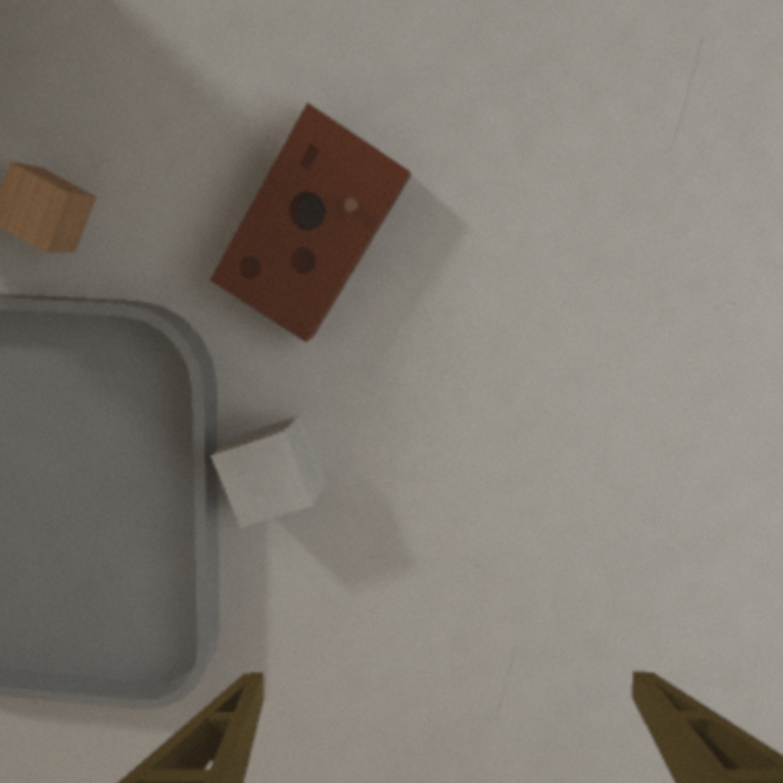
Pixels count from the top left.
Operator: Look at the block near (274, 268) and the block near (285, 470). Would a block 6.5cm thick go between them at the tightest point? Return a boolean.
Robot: false
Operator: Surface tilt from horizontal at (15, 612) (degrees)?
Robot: 0 degrees
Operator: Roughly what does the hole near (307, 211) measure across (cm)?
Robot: 1.8cm
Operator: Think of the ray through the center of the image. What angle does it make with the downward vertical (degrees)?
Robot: 11 degrees
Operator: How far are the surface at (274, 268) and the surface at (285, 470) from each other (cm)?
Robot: 10.2cm
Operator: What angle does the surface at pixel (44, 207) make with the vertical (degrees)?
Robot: 90 degrees
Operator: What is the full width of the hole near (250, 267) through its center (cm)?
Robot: 1.1cm
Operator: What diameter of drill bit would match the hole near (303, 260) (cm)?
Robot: 1.3cm
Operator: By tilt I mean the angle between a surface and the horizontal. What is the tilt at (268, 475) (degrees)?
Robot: 0 degrees
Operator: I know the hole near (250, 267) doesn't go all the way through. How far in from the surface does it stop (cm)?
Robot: 0.5cm
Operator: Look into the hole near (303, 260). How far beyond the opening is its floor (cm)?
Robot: 0.6cm
